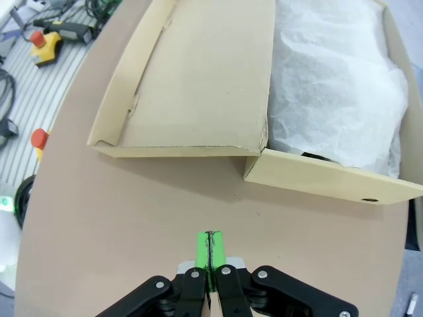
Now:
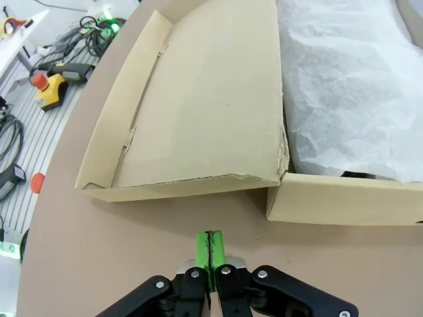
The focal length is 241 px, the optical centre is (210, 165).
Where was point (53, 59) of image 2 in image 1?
[48, 16]
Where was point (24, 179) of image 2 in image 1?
[16, 134]
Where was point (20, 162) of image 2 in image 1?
[12, 117]
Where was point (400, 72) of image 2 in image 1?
[363, 85]
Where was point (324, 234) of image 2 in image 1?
[287, 196]
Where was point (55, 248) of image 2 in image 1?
[61, 197]
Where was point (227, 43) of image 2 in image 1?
[229, 37]
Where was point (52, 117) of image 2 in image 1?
[46, 74]
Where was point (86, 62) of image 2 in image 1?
[83, 22]
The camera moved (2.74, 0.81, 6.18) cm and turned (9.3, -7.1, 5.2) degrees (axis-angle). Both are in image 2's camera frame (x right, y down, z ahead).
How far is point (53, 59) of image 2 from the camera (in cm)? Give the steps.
Match in image 1: (48, 16)
Lens distortion: too large to triangulate
Depth ≈ 64.4 cm
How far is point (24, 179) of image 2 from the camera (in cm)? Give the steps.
Match in image 1: (16, 134)
Lens distortion: too large to triangulate
Depth ≈ 48.1 cm
